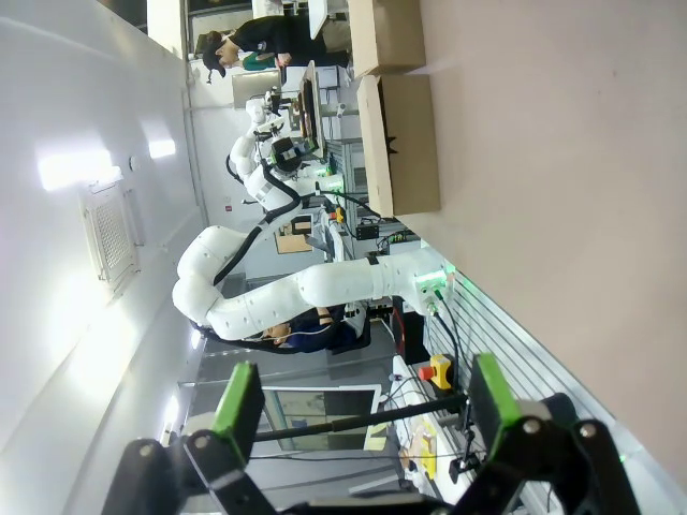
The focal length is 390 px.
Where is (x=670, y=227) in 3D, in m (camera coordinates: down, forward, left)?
(-0.027, 0.210, -0.240)

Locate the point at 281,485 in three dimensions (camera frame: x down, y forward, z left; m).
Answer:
(2.259, 3.458, 0.636)

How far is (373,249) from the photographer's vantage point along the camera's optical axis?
2820mm

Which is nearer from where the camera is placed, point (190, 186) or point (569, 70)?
point (569, 70)

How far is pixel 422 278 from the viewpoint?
0.98 metres

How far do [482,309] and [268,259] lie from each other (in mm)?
5481

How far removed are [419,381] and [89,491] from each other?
2.29 m

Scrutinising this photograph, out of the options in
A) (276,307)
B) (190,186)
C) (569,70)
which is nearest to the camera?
(569,70)

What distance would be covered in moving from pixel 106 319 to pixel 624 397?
3065 mm

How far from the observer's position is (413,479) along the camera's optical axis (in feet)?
3.68

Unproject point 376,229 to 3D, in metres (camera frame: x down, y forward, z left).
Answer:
(-0.243, 2.623, -0.221)

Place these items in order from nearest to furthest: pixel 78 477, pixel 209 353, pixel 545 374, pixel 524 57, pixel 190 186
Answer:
pixel 524 57 → pixel 545 374 → pixel 78 477 → pixel 209 353 → pixel 190 186

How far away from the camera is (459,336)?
95.3 centimetres

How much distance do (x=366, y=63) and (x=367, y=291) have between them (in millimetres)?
553

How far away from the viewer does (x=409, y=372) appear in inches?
45.78

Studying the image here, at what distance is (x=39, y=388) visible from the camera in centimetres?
158.1

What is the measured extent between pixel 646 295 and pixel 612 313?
0.05 m

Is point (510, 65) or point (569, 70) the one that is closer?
point (569, 70)

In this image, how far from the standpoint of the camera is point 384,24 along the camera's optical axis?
1.822 ft

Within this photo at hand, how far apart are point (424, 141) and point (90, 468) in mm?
2705

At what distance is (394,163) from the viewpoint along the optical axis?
0.64 meters

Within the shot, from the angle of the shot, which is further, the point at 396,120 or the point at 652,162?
the point at 396,120

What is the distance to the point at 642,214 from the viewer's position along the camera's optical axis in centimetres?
23.6
